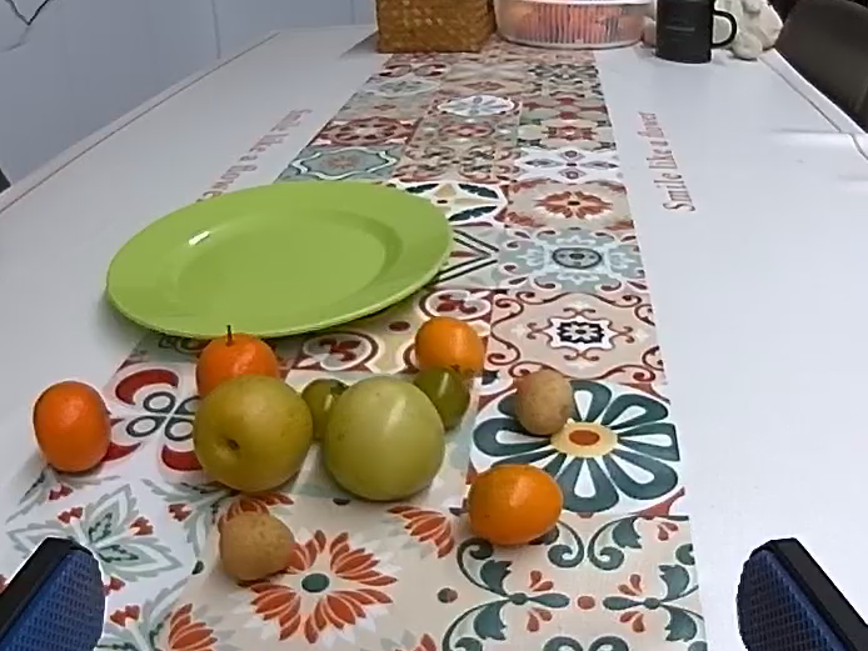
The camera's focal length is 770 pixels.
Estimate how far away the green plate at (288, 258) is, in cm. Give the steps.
Physical size ≈ 22.3 cm
Edge pixels: (106, 281), (450, 237)
Size in pixels = √((450 - 106)² + (281 - 237)²) = 347 px
Depth = focal length · physical size / size in pixels = 770 · 22.3 / 347 = 49.5 cm
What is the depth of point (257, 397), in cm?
30.8
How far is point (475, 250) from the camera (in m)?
0.517
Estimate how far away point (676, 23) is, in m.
1.009
